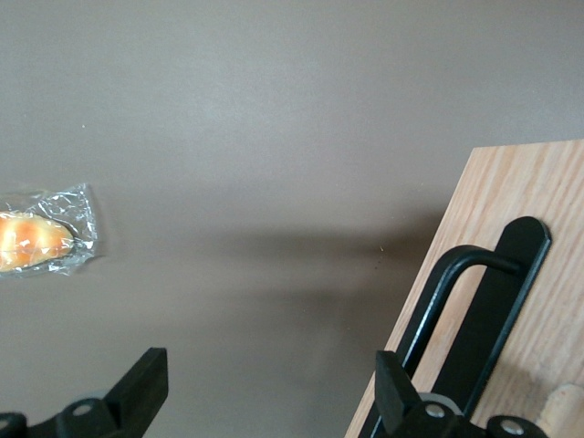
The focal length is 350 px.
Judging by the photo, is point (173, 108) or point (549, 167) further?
point (173, 108)

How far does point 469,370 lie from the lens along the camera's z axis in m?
0.170

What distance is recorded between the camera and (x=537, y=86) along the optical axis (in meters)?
0.393

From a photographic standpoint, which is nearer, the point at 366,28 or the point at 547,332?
the point at 547,332

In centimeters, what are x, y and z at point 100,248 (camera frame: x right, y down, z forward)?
(-21.5, 2.7, 39.1)

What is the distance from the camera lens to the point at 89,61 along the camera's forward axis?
0.362 metres

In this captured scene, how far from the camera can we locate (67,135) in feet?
1.221

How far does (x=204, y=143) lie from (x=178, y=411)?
32.4 centimetres

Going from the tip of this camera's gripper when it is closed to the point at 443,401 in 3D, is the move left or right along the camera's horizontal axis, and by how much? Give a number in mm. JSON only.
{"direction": "right", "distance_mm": 71}

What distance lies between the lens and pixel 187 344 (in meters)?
0.419

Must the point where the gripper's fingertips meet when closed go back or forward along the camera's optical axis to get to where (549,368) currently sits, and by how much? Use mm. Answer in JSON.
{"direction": "back", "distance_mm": 21}

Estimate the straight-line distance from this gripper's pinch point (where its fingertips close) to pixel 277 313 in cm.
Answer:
26.2

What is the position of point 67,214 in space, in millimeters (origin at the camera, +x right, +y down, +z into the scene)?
(-245, -10, 379)

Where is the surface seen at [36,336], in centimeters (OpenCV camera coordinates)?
(-29.6, 12.9, 40.4)

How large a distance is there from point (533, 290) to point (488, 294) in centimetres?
2.1

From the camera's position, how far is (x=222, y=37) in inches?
14.40

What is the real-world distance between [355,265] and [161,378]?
0.302m

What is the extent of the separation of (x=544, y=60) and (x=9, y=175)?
0.594 m

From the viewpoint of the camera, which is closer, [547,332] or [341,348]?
[547,332]

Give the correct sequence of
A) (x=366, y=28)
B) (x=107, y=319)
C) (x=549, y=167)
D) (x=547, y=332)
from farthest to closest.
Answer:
(x=107, y=319) → (x=366, y=28) → (x=549, y=167) → (x=547, y=332)

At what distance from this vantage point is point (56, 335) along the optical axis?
406 millimetres

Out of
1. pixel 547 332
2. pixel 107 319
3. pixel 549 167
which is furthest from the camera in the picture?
pixel 107 319

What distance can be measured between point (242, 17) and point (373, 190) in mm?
230

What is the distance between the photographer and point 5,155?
371 millimetres

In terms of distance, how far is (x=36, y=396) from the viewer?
416 mm

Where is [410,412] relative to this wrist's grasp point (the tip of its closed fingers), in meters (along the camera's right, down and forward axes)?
(0.046, 0.002, -0.062)

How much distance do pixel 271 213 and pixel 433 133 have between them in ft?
0.667
